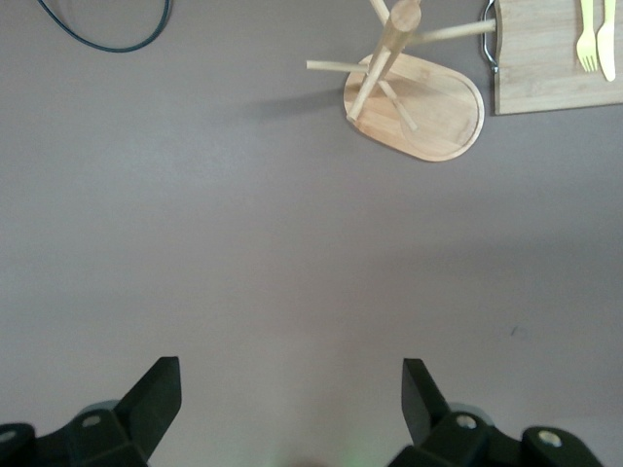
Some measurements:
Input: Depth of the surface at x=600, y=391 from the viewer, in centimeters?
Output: 65.6 cm.
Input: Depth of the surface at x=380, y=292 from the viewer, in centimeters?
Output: 63.6 cm.
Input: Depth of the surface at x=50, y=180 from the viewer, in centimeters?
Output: 61.9 cm.
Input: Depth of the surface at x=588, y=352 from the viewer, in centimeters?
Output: 64.4 cm.
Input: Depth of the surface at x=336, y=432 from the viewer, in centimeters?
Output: 68.6 cm.
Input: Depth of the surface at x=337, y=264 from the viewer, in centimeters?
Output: 63.0 cm.
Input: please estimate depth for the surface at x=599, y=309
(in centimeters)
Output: 63.0 cm.
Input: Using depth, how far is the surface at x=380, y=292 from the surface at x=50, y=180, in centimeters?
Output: 57.9 cm.
